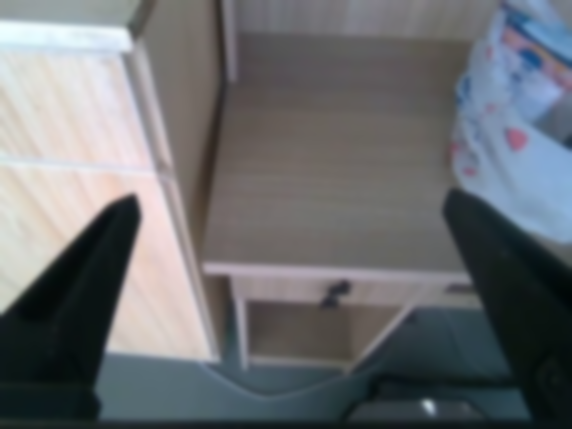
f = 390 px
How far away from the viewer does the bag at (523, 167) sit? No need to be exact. 46 cm.
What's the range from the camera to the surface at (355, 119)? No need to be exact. 59 cm.
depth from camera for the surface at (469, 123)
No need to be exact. 55 cm.
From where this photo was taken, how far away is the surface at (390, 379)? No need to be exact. 105 cm.
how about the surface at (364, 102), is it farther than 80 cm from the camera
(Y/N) N.
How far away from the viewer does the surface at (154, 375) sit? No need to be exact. 99 cm.
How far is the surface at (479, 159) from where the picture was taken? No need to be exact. 50 cm.
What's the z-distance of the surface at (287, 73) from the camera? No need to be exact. 64 cm.
